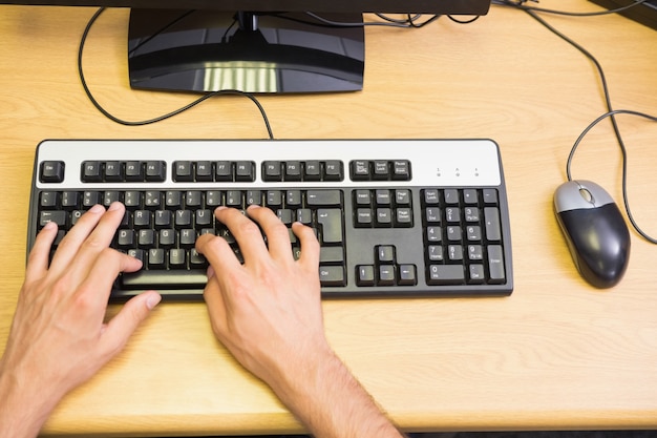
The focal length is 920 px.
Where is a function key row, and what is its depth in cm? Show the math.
Pixel: (228, 172)
Edges: (39, 172), (410, 172)
Span in the image = 410 - 39 = 371 px
Actual span ≈ 35.2 cm
Depth = focal length * actual span / span in the image = 920 * 35.2 / 371 = 87.3 cm
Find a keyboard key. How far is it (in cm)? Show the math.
Pixel: (445, 274)
Edges: (428, 275), (464, 274)
Span in the image = sqrt((464 - 428)^2 + (275 - 274)^2) = 36 px
Actual span ≈ 3.3 cm
Depth = focal length * actual span / span in the image = 920 * 3.3 / 36 = 84.3 cm
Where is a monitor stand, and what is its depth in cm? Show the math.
Pixel: (244, 53)
Edges: (128, 48), (363, 55)
Span in the image = sqrt((363 - 128)^2 + (55 - 48)^2) = 235 px
Actual span ≈ 24.2 cm
Depth = focal length * actual span / span in the image = 920 * 24.2 / 235 = 94.7 cm
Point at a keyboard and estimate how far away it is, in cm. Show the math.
Pixel: (309, 186)
Edges: (32, 190), (506, 224)
Span in the image = sqrt((506 - 32)^2 + (224 - 190)^2) = 475 px
Actual span ≈ 44.9 cm
Depth = focal length * actual span / span in the image = 920 * 44.9 / 475 = 87.0 cm
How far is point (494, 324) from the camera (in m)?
0.861
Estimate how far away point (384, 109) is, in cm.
94.5
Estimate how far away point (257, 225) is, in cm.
86.0
